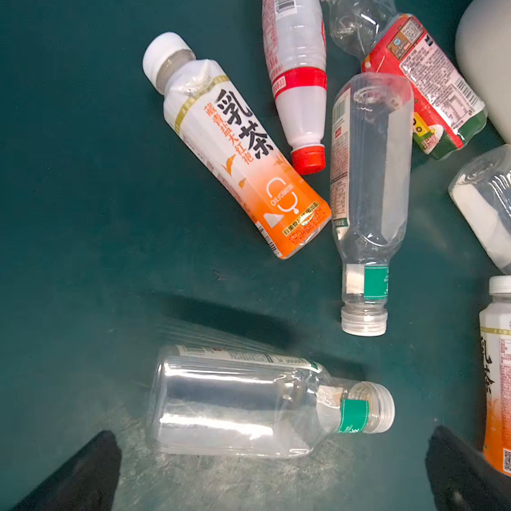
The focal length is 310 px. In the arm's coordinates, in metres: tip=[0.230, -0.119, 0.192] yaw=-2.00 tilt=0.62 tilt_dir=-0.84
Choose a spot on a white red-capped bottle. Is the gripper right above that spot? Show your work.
White red-capped bottle: at (294, 45)
Spot straight below the gripper: (219, 353)
Error right in the image: about 0.059 m
Error up in the image: about 0.227 m
Image right, in the arm's axes = (cos(yaw), sin(yaw)) = (cos(-2.00), sin(-2.00)) = (-0.416, -0.909)
Image up, in the arm's axes = (-sin(yaw), cos(yaw)) = (0.909, -0.416)
Move = error right * image right + error up * image up = 0.059 * (-0.416, -0.909) + 0.227 * (0.909, -0.416) = (0.182, -0.148) m
Goal = tip + move = (0.230, -0.119) + (0.182, -0.148) = (0.412, -0.267) m
Distance to move = sqrt(0.182^2 + (-0.148)^2) = 0.235 m
Lined up (within 0.02 m)? 0.235 >= 0.02, so no
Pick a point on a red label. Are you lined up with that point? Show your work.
Red label: at (303, 75)
Spot straight below the gripper: (219, 353)
Error right in the image: about 0.069 m
Error up in the image: about 0.207 m
Image right, in the arm's axes = (cos(yaw), sin(yaw)) = (cos(-2.00), sin(-2.00)) = (-0.416, -0.909)
Image up, in the arm's axes = (-sin(yaw), cos(yaw)) = (0.909, -0.416)
Move = error right * image right + error up * image up = 0.069 * (-0.416, -0.909) + 0.207 * (0.909, -0.416) = (0.159, -0.149) m
Goal = tip + move = (0.230, -0.119) + (0.159, -0.149) = (0.389, -0.268) m
Distance to move = sqrt(0.159^2 + (-0.149)^2) = 0.218 m
Lined up (within 0.02 m)? 0.218 >= 0.02, so no
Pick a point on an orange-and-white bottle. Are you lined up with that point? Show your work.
Orange-and-white bottle: at (209, 116)
Spot straight below the gripper: (219, 353)
Error right in the image: about -0.009 m
Error up in the image: about 0.162 m
Image right, in the arm's axes = (cos(yaw), sin(yaw)) = (cos(-2.00), sin(-2.00)) = (-0.416, -0.909)
Image up, in the arm's axes = (-sin(yaw), cos(yaw)) = (0.909, -0.416)
Move = error right * image right + error up * image up = -0.009 * (-0.416, -0.909) + 0.162 * (0.909, -0.416) = (0.151, -0.059) m
Goal = tip + move = (0.230, -0.119) + (0.151, -0.059) = (0.381, -0.178) m
Distance to move = sqrt(0.151^2 + (-0.059)^2) = 0.162 m
Lined up (within 0.02 m)? 0.162 >= 0.02, so no
